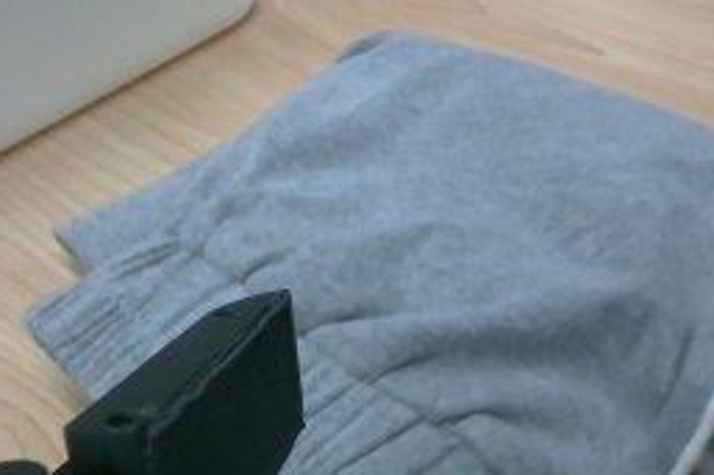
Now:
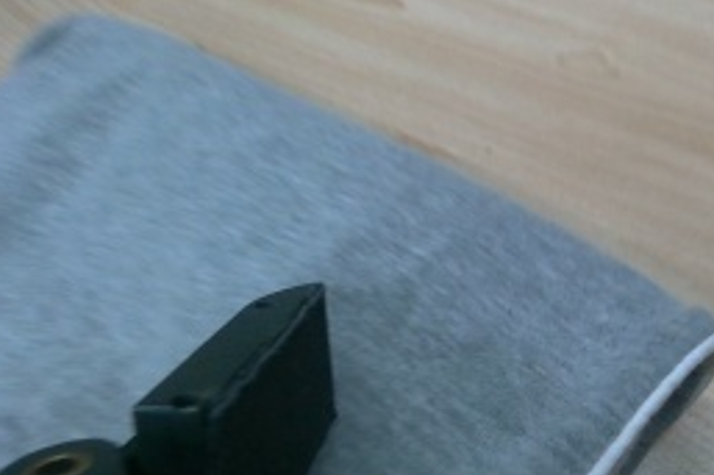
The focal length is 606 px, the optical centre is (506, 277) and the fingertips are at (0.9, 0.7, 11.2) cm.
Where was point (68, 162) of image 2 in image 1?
[415, 109]
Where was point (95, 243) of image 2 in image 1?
[445, 156]
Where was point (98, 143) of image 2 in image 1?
[435, 99]
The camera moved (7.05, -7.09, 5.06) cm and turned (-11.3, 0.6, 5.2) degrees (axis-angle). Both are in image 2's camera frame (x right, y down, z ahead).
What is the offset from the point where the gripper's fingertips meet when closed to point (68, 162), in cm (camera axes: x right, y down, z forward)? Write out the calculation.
Same point in image 1: (415, 109)
Lens distortion: small
Without the rotation = (415, 109) rotated by (11.3, -0.6, -5.2) degrees = (379, -19)
Disparity in x = 379 - 68 = 311 px
Pixels from centre = 379 - 506 = -127 px
Depth = (focal length * move right - pixels from centre * move ahead) / disparity = (606 * 7.05 - (-127) * 5.06) / 311 = (4272.3 - (-642.62)) / 311 = 4914.92 / 311 = 15.8 cm
Right of the camera ≈ -11.6 cm
Down from the camera ≈ -3.0 cm
Offset = (right, down, depth) - fingertips = (-11.6, -3.0, 15.8) - (0.9, 0.7, 11.2) = (-12.5, -3.7, 4.6) cm
Between the fingers? no
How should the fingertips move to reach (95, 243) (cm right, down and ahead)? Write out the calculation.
Same point in image 1: (445, 156)
Lens distortion: small
Without the rotation = (445, 156) rotated by (11.3, -0.6, -5.2) degrees = (418, 32)
Disparity in x = 418 - 95 = 323 px
Pixels from centre = 418 - 506 = -88 px
Depth = (focal length * move right - pixels from centre * move ahead) / disparity = (606 * 7.05 - (-88) * 5.06) / 323 = (4272.3 - (-445.28)) / 323 = 4717.58 / 323 = 14.6 cm
Right of the camera = (x - centre x) * depth / focal length = (95 - 506) * 14.6 / 606 = -9.9 cm
Down from the camera = (y - centre y) * depth / focal length = (243 - 277) * 14.6 / 606 = -0.8 cm
Offset = (right, down, depth) - fingertips = (-9.9, -0.8, 14.6) - (0.9, 0.7, 11.2) = (-10.8, -1.5, 3.4) cm
Between the fingers? no
